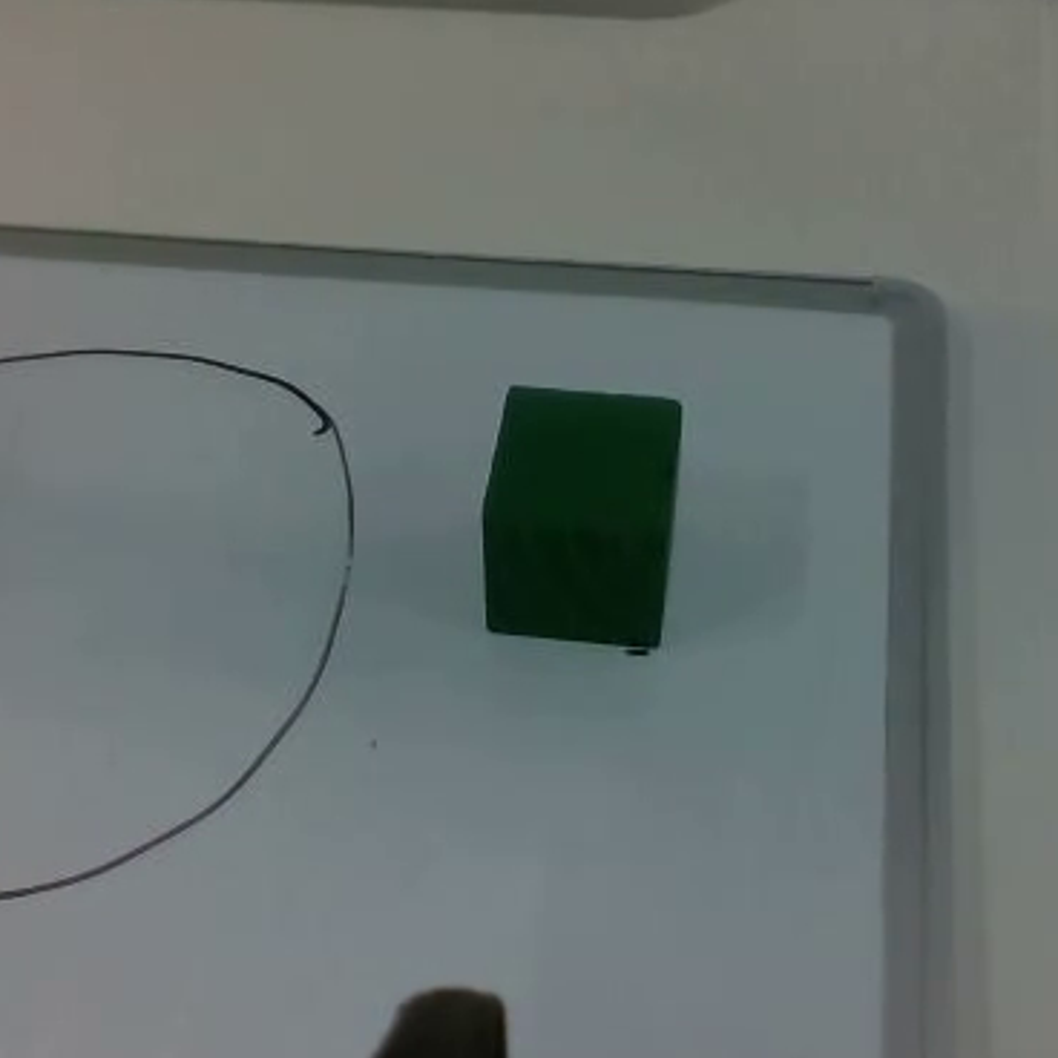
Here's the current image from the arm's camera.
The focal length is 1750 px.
Q: For my lab report, what is the width of the green cube?
A: 27 mm
B: 50 mm
A: B
